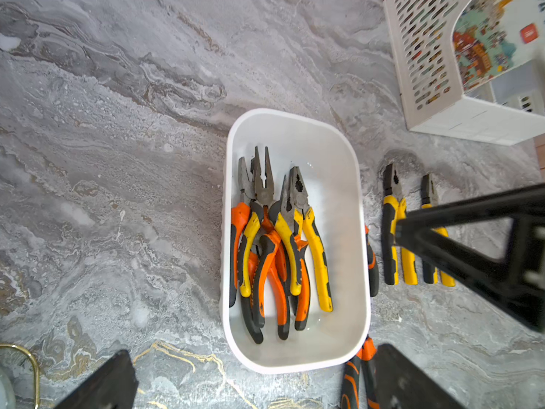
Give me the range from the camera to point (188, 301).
Roughly 0.254 metres from the viewpoint.
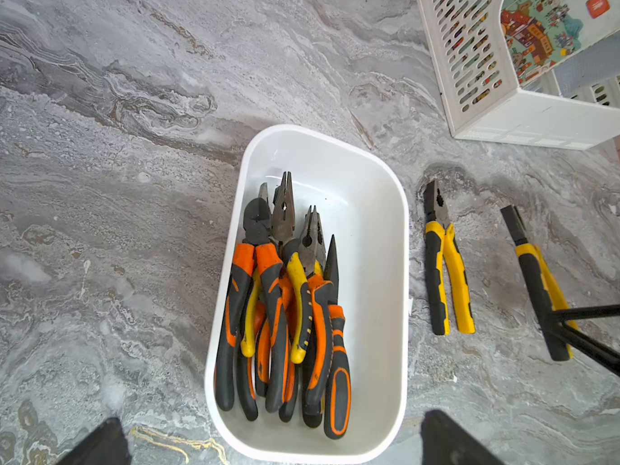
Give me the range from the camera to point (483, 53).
Roughly 0.424 metres from the viewpoint.
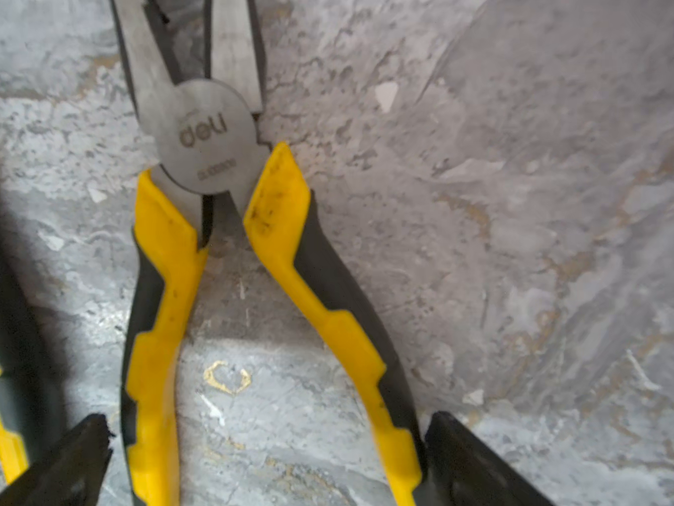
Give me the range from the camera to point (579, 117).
Roughly 0.091 metres from the viewpoint.
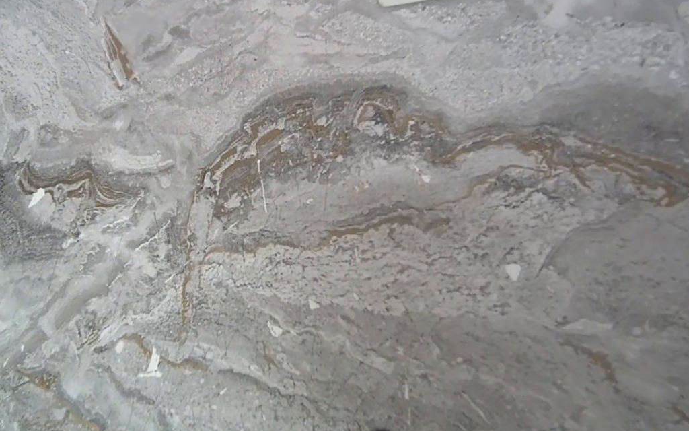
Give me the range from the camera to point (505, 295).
Roughly 0.197 metres from the viewpoint.
